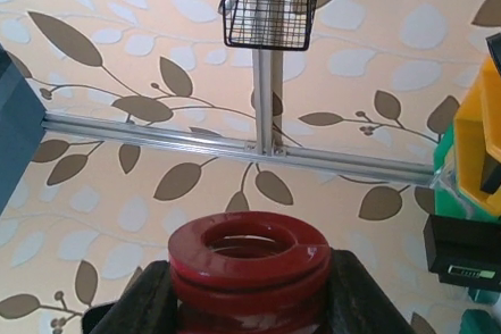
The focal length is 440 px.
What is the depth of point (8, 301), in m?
0.806
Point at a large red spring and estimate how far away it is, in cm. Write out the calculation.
Pixel: (249, 272)
Endpoints: (181, 305), (325, 305)
Size in the image = 325 - 181 = 144 px
Physical size: about 2.6 cm
Distance from the camera = focal length * physical size / size in the image = 440 * 2.6 / 144 = 7.9 cm
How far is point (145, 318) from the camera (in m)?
0.065
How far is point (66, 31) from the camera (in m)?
0.774
